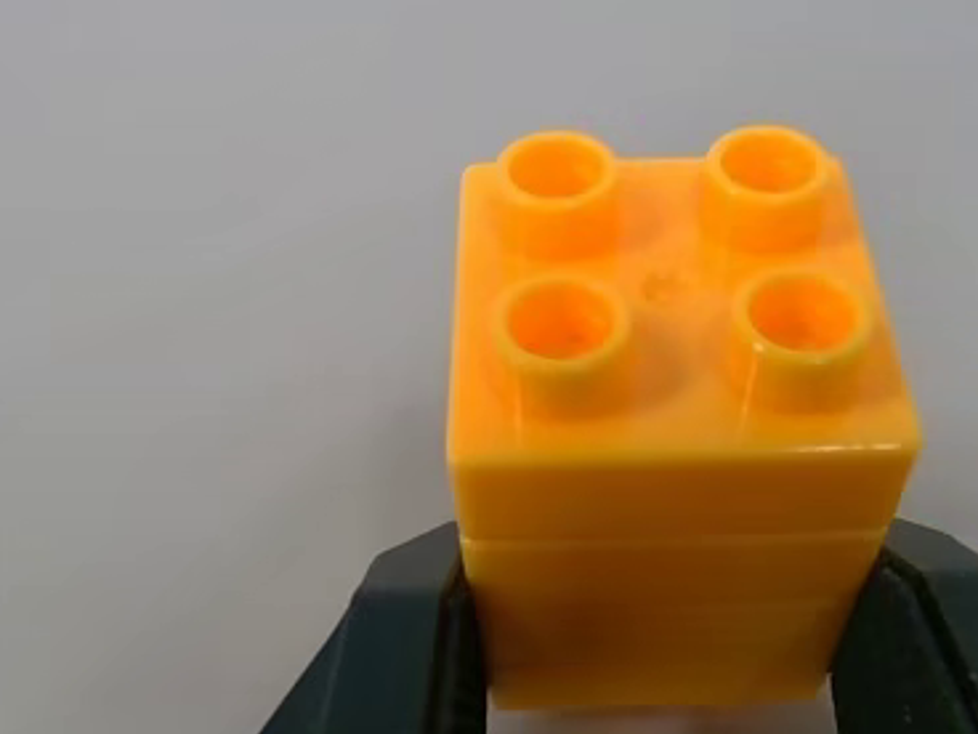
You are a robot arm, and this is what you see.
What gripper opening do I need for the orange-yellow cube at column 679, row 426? 0.032 m
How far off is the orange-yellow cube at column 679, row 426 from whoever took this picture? 0.072 m
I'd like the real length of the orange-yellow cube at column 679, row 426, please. 0.048 m
